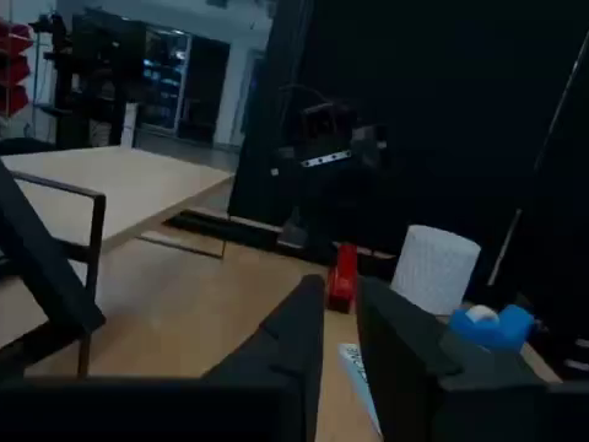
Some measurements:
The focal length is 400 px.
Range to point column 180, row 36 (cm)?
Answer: From where the picture was taken, point column 180, row 36 is about 318.5 centimeters away.
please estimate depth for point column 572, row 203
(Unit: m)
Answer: Along the camera's viewing axis, point column 572, row 203 is 0.909 meters out.
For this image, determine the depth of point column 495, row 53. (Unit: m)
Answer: The range from the camera to point column 495, row 53 is 0.911 meters.
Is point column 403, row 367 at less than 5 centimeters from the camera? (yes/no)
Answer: No.
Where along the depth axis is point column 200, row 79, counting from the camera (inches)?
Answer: In camera coordinates, point column 200, row 79 has a depth of 128.0 inches.
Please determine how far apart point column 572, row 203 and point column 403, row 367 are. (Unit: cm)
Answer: Going straight from point column 572, row 203 to point column 403, row 367 covers 105.0 centimeters.
